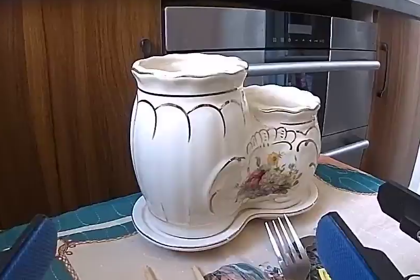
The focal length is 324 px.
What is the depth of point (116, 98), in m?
0.51
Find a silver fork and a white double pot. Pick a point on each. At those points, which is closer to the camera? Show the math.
Silver fork: at (287, 247), depth ≈ 25.9 cm
White double pot: at (214, 147), depth ≈ 21.5 cm
Depths: 21.5 < 25.9
Closer to the camera: white double pot
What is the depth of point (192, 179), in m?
0.22
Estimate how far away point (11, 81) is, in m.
0.43
